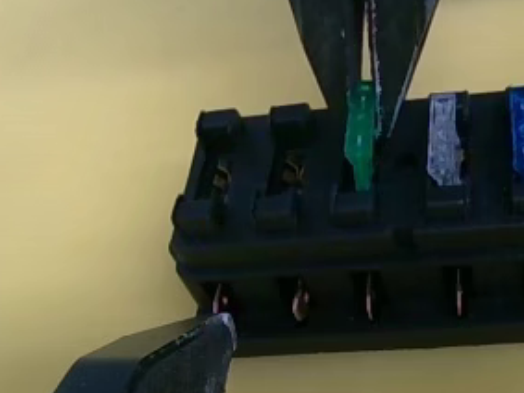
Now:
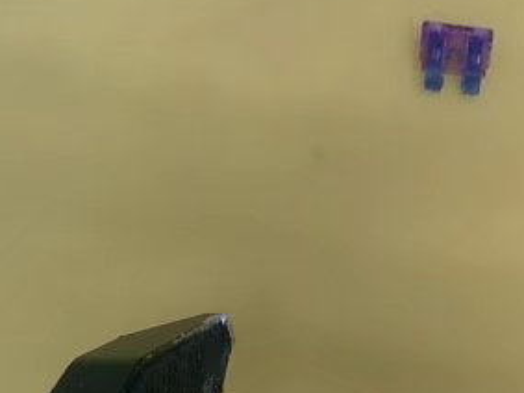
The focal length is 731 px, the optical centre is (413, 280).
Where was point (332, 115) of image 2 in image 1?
out of view
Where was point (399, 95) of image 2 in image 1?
out of view
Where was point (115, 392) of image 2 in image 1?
on the gripper
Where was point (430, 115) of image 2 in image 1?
out of view
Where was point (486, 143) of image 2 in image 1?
out of view
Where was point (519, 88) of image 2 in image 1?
out of view
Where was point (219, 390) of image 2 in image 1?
on the gripper
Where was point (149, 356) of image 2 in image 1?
on the gripper
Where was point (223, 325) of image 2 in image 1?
on the gripper
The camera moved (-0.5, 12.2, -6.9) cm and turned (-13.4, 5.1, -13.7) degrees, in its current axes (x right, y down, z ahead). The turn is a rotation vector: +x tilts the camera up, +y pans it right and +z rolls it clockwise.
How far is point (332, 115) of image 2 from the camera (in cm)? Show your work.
Same point in image 1: out of view, so can't triangulate
Depth by eye ~ 17.8 cm
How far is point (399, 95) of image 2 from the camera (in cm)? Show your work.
Same point in image 1: out of view, so can't triangulate
Depth by eye ~ 18.1 cm
